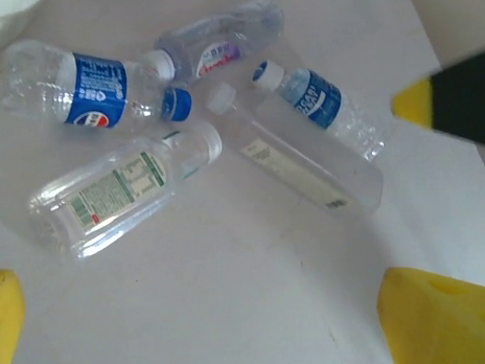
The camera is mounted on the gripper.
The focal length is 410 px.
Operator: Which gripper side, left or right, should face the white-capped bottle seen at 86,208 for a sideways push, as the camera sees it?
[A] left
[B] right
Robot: [A]
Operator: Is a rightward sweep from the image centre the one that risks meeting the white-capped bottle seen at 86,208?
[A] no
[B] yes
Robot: [A]
